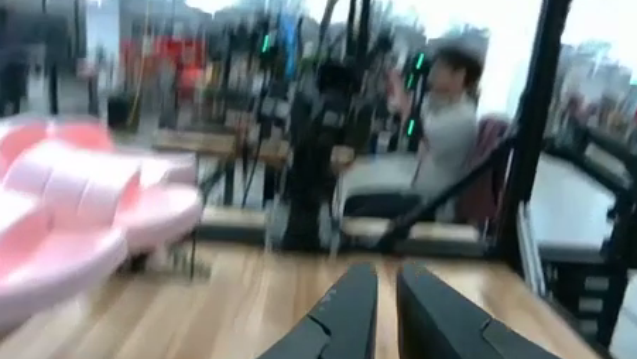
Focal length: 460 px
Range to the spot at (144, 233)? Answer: 12.9 inches
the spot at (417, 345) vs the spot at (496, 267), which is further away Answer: the spot at (496, 267)
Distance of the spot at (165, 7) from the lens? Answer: 166.9 inches
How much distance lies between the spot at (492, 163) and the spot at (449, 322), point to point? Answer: 29.1 inches
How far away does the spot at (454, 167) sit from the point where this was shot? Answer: 85.1 inches
